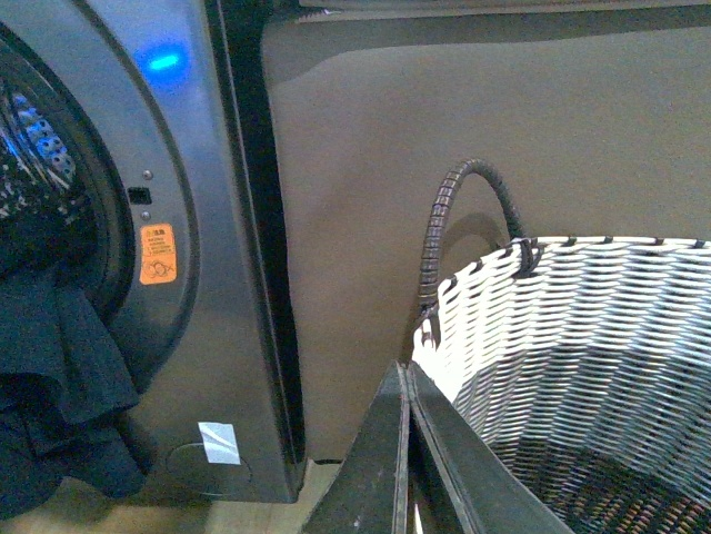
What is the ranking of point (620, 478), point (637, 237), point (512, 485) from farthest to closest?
point (620, 478) → point (637, 237) → point (512, 485)

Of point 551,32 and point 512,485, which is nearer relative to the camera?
point 512,485

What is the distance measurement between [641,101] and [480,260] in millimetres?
175

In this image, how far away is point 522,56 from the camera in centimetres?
32.8

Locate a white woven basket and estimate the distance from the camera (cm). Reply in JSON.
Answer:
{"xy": [578, 346], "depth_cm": 43.7}

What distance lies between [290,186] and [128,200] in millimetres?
142

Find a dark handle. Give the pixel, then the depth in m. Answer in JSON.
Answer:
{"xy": [438, 221], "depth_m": 0.273}

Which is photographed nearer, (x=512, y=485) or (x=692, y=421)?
(x=512, y=485)

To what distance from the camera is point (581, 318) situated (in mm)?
418

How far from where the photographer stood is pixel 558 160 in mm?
362

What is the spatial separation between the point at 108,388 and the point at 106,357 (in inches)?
1.25

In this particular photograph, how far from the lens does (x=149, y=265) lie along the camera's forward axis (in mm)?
415

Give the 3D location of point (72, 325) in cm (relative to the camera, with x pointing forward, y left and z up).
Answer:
(41.9, 27.1, -5.1)

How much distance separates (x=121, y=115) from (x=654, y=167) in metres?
0.432

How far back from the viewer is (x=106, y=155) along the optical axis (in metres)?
0.366

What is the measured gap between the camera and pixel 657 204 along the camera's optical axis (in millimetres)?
374

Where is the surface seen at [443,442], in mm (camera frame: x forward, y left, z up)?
(71, -14, -27)

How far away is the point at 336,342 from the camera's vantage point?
0.479 metres

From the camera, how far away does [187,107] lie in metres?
0.339
